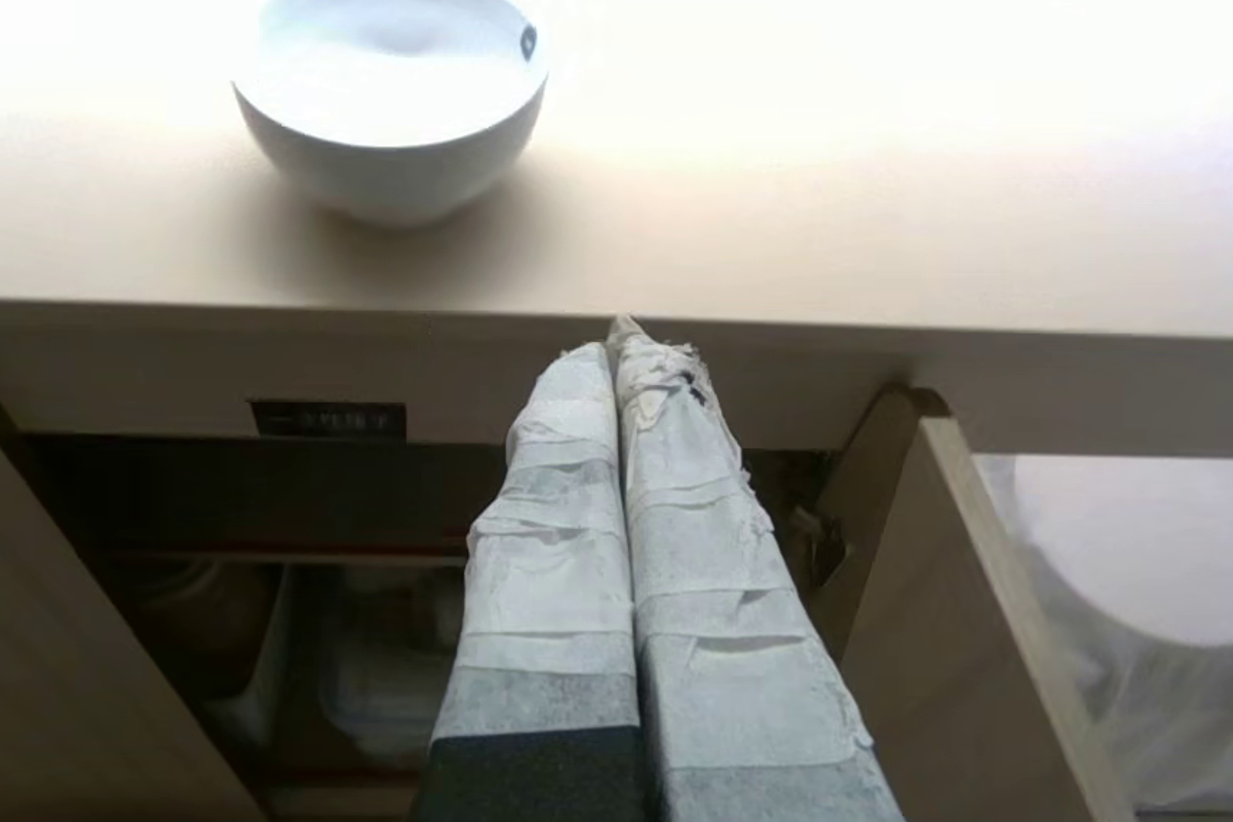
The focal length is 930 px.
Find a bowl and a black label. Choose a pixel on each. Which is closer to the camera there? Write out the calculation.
Bowl: at (391, 85), depth ≈ 38.3 cm
Black label: at (288, 418), depth ≈ 42.7 cm
Comparison: 38.3 < 42.7
Answer: bowl
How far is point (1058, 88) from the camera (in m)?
0.459
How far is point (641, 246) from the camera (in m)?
0.375
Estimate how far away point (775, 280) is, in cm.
37.0
